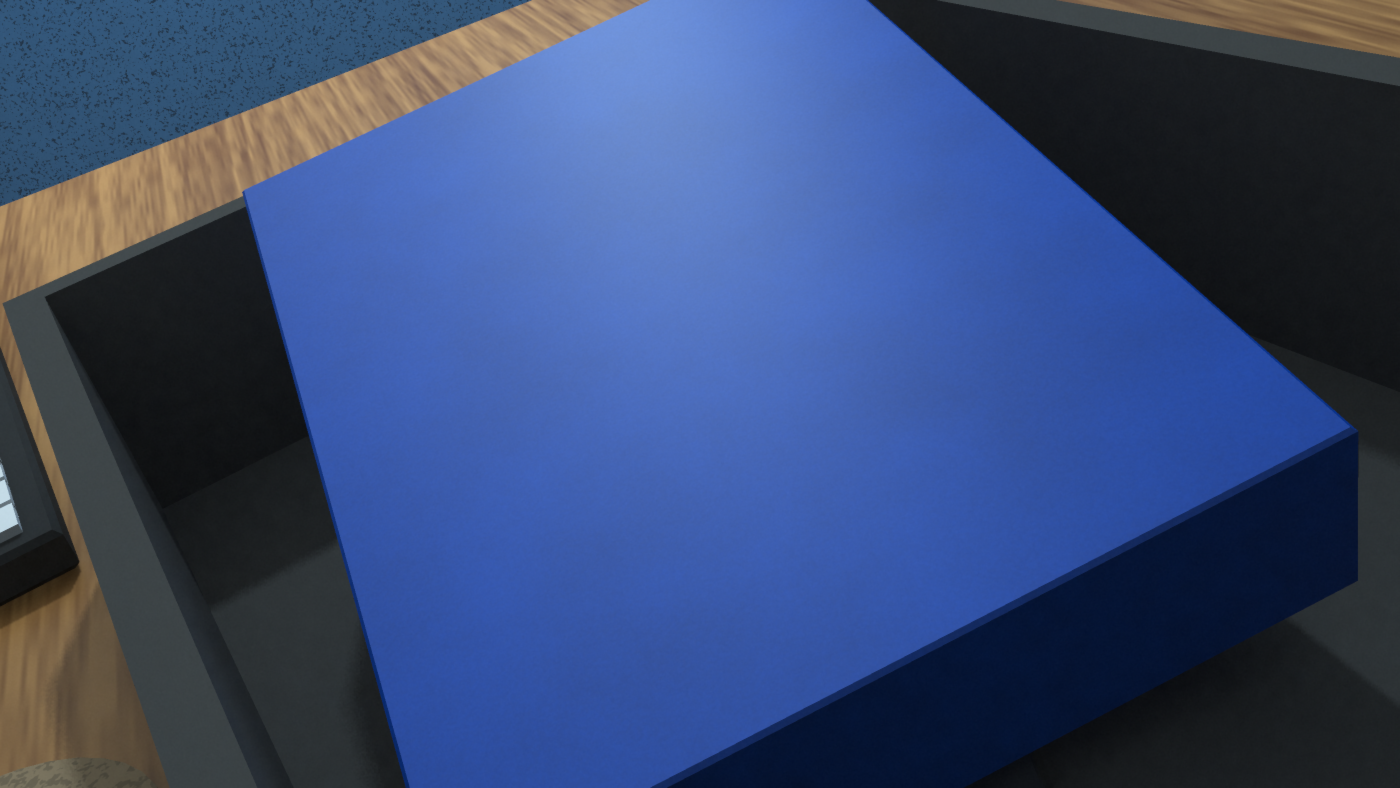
The actual distance between the surface at (914, 353) and the surface at (919, 380) is close to 0.7 centimetres.
The distance separating the surface at (1096, 335) and the surface at (563, 543) is roughly 9.9 centimetres.
Along the camera's viewing axis, the surface at (1096, 335) is 26.7 centimetres out.
The distance from the surface at (1048, 353) to the surface at (845, 271) is 4.8 centimetres.
